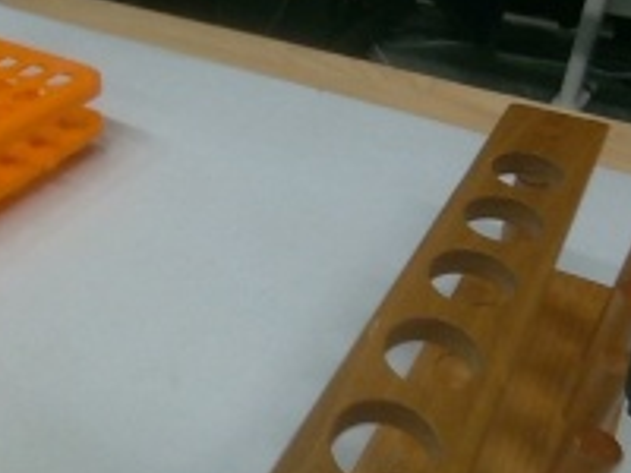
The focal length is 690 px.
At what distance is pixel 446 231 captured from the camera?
204 millimetres

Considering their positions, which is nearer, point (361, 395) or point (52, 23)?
point (361, 395)

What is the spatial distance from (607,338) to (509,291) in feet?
0.154

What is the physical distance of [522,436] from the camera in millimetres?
235

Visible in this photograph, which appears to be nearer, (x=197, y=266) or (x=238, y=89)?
(x=197, y=266)

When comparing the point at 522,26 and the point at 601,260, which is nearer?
the point at 601,260

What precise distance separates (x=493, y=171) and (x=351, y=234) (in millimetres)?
110

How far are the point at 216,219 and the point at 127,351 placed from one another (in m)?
0.094

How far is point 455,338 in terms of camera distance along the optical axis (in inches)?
6.84

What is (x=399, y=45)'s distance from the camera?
2.058 m

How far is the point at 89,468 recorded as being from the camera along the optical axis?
9.07 inches

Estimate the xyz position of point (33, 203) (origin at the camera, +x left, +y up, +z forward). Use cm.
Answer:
(15.1, 1.8, 34.9)

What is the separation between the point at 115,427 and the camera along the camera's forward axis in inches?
9.63

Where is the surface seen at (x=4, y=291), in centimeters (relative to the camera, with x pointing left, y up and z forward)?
(14.1, -2.5, 29.6)

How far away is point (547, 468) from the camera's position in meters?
0.226

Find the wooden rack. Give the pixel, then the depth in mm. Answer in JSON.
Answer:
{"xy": [455, 310], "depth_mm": 177}

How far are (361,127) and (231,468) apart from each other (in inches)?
9.61

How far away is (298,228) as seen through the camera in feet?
1.123
